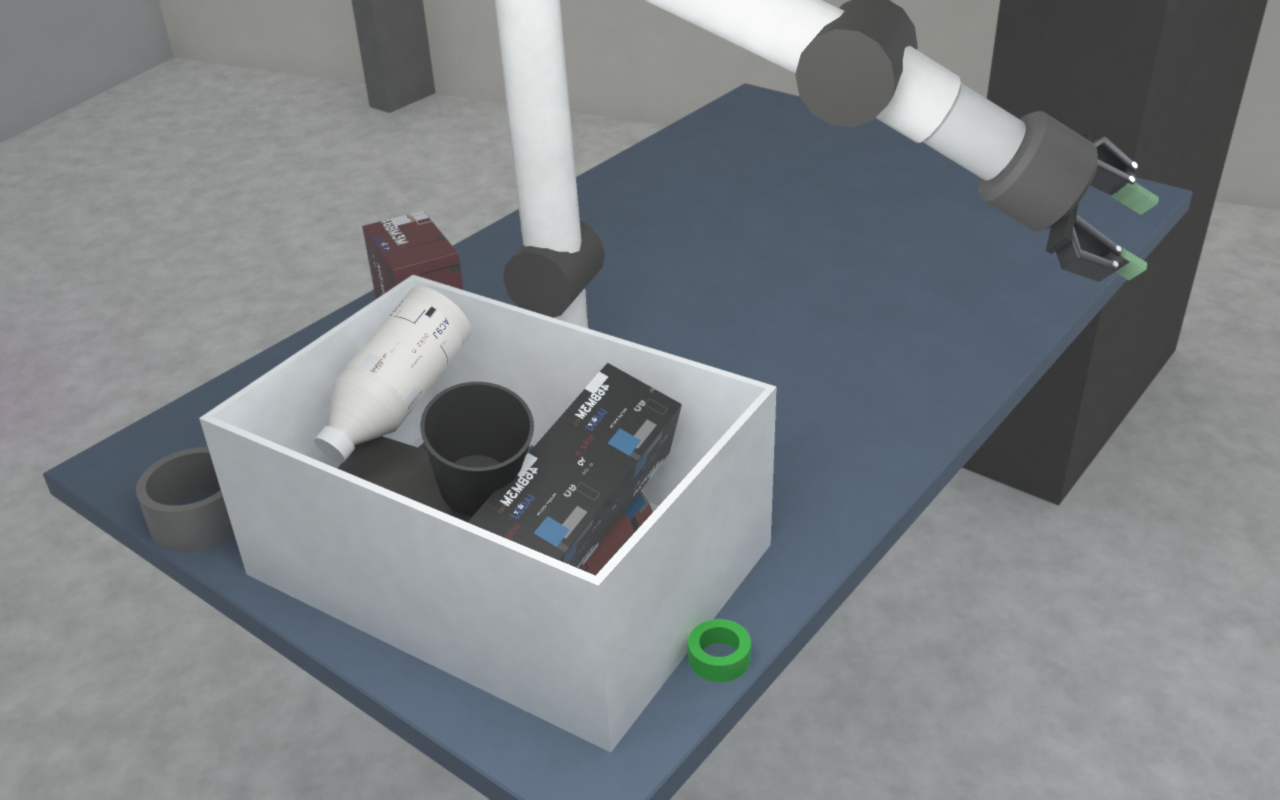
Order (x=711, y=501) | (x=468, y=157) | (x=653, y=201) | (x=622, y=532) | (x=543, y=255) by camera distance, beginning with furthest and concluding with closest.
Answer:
(x=468, y=157)
(x=653, y=201)
(x=543, y=255)
(x=622, y=532)
(x=711, y=501)

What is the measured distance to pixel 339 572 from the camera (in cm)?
97.7

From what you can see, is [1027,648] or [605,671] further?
[1027,648]

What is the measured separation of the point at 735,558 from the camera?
1010 mm

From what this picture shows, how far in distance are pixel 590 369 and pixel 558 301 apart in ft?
0.31

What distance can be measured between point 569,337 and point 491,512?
21.9 cm

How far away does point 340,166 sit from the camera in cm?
369.2

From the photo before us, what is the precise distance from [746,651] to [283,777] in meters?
1.18

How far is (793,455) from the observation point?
1.18m

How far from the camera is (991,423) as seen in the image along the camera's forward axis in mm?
1229

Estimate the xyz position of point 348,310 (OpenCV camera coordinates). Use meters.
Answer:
(-0.342, -0.105, 1.429)

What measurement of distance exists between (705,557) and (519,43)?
44.9 centimetres

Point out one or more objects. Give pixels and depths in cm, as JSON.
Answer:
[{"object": "cup", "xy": [475, 441], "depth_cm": 96.9}]

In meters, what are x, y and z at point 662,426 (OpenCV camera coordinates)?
(0.018, 0.021, 0.974)

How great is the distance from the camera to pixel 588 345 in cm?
106.0

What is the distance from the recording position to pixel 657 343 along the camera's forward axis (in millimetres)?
1349

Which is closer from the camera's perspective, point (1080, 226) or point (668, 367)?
point (1080, 226)

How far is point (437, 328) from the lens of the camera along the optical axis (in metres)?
1.02
